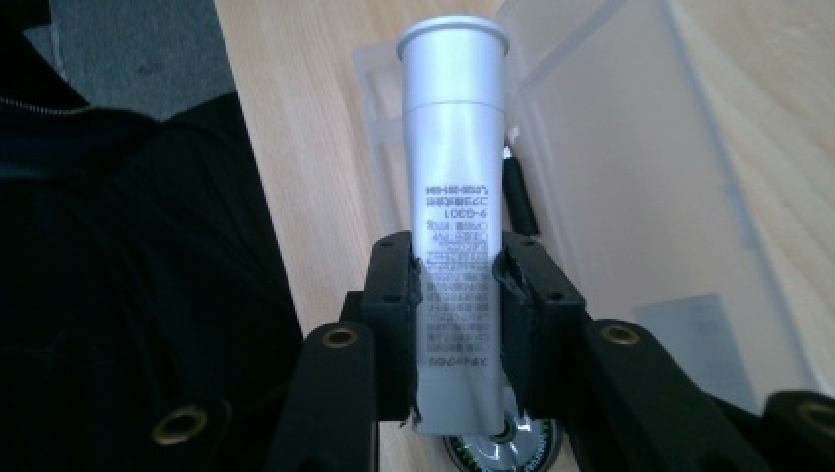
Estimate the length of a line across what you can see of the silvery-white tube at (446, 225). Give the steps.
Real size ≈ 1.8 cm
Edges: (412, 225), (499, 225)
Size in the image = 499 - 412 = 87 px
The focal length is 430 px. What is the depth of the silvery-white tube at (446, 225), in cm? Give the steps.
Distance from the camera = focal length · real size / size in the image = 430 · 1.8 / 87 = 8.9 cm
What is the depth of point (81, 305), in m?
0.227
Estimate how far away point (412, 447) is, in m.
0.186
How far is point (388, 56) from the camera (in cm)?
22.5
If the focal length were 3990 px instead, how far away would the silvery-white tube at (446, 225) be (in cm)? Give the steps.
Distance from the camera = focal length · real size / size in the image = 3990 · 1.8 / 87 = 82.6 cm
